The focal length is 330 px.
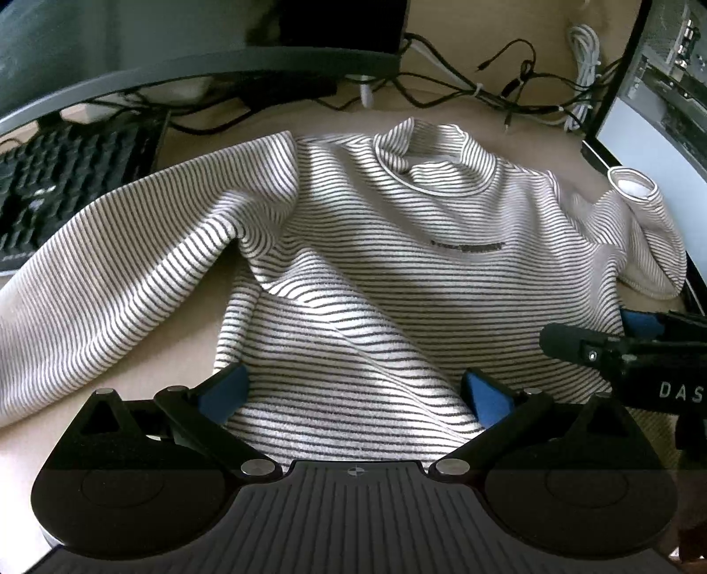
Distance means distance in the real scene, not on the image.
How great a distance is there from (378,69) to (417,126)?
0.303 ft

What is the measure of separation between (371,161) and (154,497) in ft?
0.796

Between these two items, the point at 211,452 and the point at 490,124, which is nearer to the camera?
the point at 211,452

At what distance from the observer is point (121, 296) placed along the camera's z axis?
0.497ft

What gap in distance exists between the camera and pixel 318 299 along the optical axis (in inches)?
6.26

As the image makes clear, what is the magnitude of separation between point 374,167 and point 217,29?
0.155 meters

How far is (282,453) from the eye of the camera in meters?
0.131

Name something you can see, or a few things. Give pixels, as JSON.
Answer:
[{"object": "computer case", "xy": [663, 88]}, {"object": "black keyboard", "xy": [58, 186]}]

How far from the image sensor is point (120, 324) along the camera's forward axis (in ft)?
0.472

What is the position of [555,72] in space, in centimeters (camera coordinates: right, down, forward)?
(30.1, -32.9, 34.3)

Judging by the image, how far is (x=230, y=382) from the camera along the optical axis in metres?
0.119

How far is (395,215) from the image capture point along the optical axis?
21.8 centimetres

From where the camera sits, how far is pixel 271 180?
20.7 cm

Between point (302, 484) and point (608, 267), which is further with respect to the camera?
point (608, 267)

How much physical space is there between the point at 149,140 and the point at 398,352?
23.1 centimetres

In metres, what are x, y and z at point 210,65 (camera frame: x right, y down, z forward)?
(-0.095, -0.151, 0.167)

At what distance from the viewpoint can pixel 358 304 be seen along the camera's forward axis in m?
0.154

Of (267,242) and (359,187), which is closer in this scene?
(267,242)
